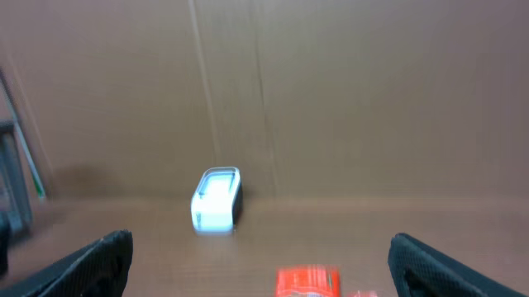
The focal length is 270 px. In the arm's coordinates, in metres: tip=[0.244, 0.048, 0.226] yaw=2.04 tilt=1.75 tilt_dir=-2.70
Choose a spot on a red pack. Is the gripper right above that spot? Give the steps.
Red pack: at (306, 280)
Spot straight below the gripper: below the picture
Error right in the picture ≈ 0.027 m
Error up in the picture ≈ 0.199 m
Picture right, in the arm's axes = (cos(yaw), sin(yaw)) = (cos(2.04), sin(2.04)) = (-0.452, 0.892)
Picture up, in the arm's axes = (-sin(yaw), cos(yaw)) = (-0.892, -0.452)
Move = error right × picture right + error up × picture up = 0.027 × (-0.452, 0.892) + 0.199 × (-0.892, -0.452) = (-0.190, -0.066) m
Target = tip + move = (0.244, 0.048) + (-0.190, -0.066) = (0.054, -0.018) m
Length of the move = √((-0.190)² + (-0.066)²) = 0.201 m
Lined up (within 0.02 m)? 0.201 ≥ 0.02, so no
